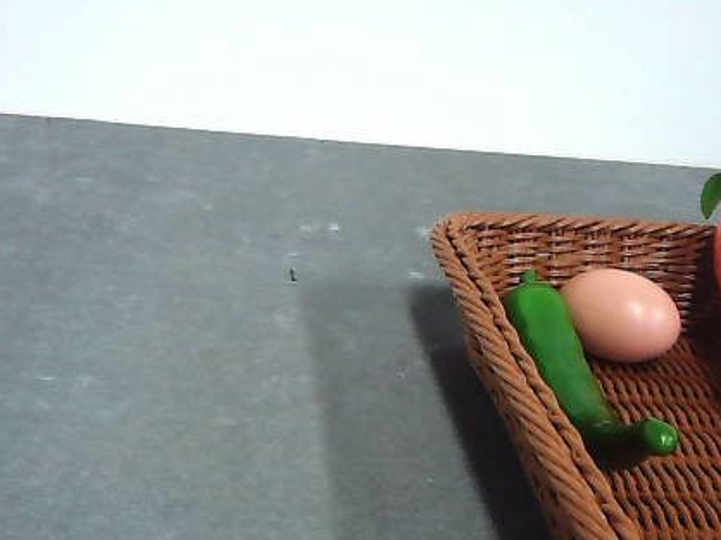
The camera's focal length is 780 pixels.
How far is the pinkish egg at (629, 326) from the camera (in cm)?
38.2
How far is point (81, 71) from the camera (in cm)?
67.4
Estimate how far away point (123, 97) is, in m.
0.687
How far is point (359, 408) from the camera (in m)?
0.365
